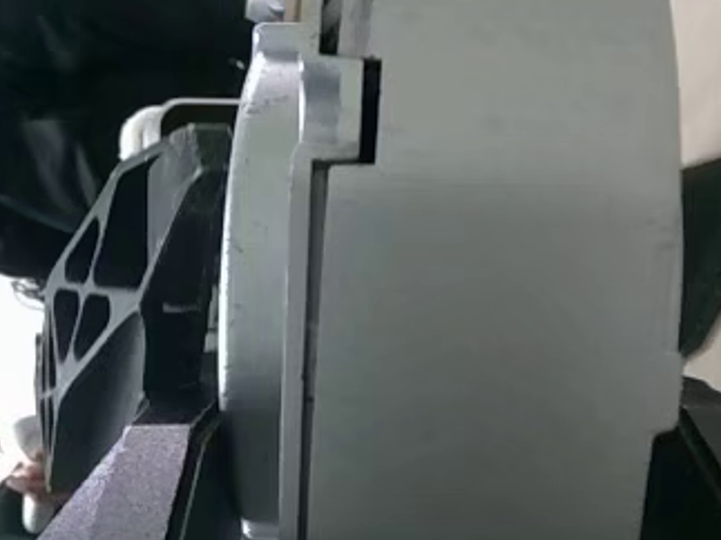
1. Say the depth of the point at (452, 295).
roughly 69 millimetres
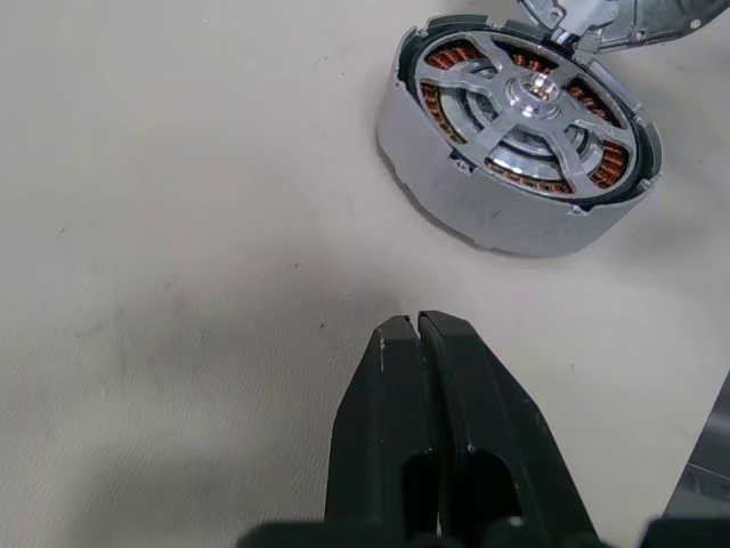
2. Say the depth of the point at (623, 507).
roughly 108 millimetres
